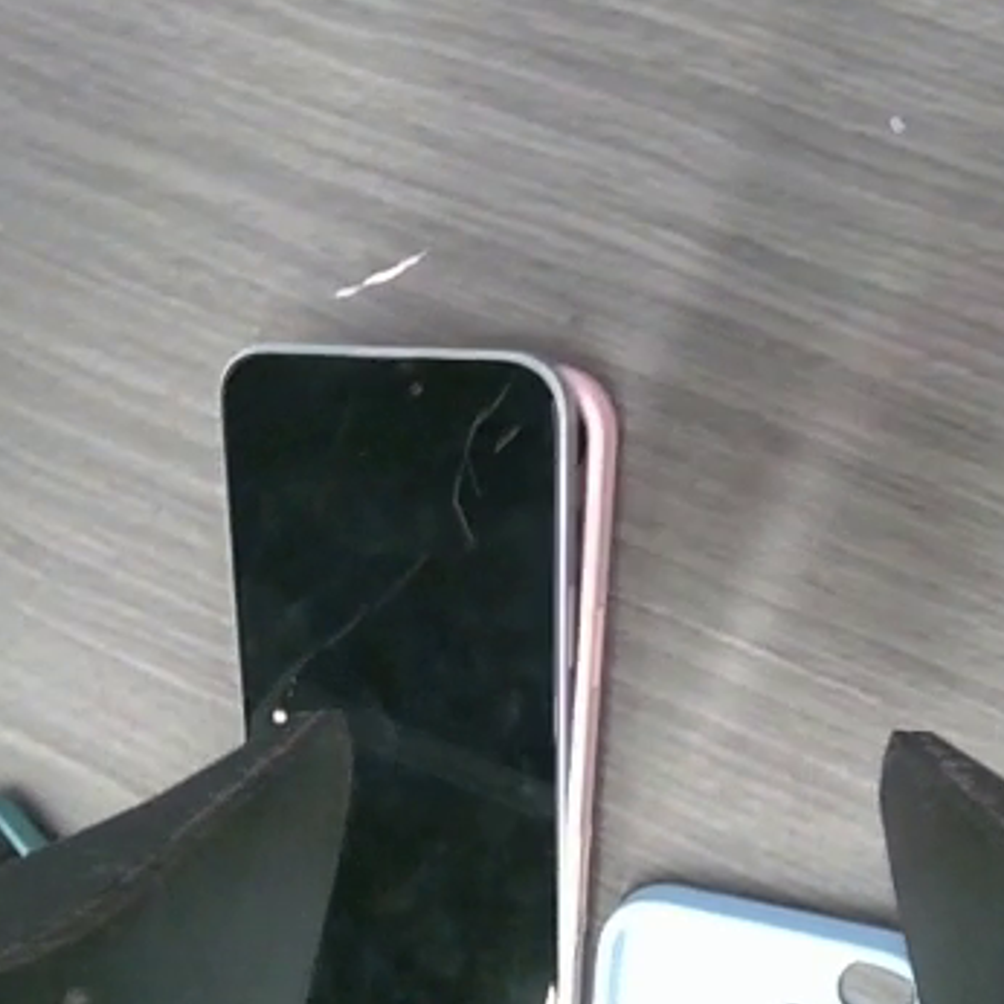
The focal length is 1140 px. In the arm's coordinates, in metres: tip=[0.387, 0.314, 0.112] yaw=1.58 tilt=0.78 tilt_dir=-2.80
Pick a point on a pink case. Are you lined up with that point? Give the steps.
Pink case: at (590, 674)
Spot straight below the gripper: (756, 640)
Error right in the picture ≈ -0.034 m
Error up in the picture ≈ -0.009 m
Picture right, in the arm's axes = (cos(yaw), sin(yaw)) = (cos(1.58), sin(1.58)) = (-0.009, 1.000)
Picture up, in the arm's axes = (-sin(yaw), cos(yaw)) = (-1.000, -0.009)
Move = error right * picture right + error up * picture up = -0.034 * (-0.009, 1.000) + (-0.009) * (-1.000, -0.009) = (0.009, -0.034) m
Goal = tip + move = (0.387, 0.314) + (0.009, -0.034) = (0.396, 0.280) m
Length of the move = sqrt(0.009^2 + (-0.034)^2) = 0.035 m
Lined up (within 0.02 m)? 0.035 >= 0.02, so no
